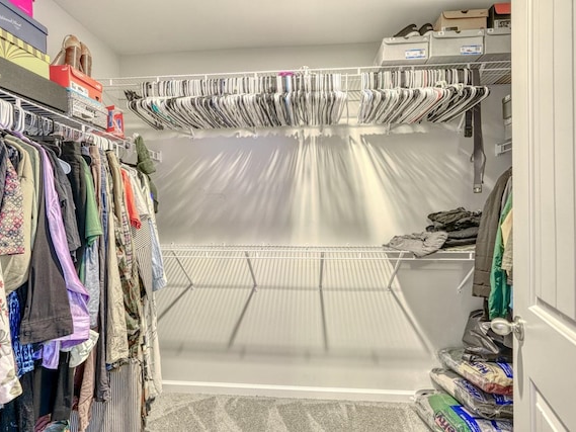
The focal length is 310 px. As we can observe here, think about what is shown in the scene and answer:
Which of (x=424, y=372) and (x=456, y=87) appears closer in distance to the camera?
(x=456, y=87)

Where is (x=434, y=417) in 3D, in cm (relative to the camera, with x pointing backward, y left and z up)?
(-169, -81, -111)

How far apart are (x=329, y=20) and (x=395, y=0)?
364 mm

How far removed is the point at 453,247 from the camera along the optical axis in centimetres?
171

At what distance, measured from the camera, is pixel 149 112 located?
1.70 m

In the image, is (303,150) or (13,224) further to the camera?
(303,150)

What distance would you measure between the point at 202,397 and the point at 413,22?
2.70 m

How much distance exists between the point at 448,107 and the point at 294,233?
1.15 meters

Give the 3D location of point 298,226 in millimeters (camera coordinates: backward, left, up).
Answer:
(-2056, -68, -67)

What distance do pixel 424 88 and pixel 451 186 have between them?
72 centimetres

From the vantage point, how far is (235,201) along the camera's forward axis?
2099 millimetres

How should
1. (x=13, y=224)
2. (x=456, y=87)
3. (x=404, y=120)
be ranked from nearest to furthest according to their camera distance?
1. (x=13, y=224)
2. (x=456, y=87)
3. (x=404, y=120)

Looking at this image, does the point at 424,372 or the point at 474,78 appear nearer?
the point at 474,78

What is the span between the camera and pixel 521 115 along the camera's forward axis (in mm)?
820

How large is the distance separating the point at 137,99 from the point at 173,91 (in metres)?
0.19

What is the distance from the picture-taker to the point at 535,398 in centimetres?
76

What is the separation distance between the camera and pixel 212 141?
2.10 metres

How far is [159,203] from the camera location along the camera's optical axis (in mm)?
2148

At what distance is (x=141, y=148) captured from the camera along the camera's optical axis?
5.48ft

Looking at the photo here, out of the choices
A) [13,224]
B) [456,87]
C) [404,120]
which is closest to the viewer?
[13,224]

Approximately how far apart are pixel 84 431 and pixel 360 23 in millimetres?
2438

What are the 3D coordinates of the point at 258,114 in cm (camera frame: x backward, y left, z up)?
(-172, 16, 56)

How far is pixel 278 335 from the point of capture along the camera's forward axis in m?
2.09
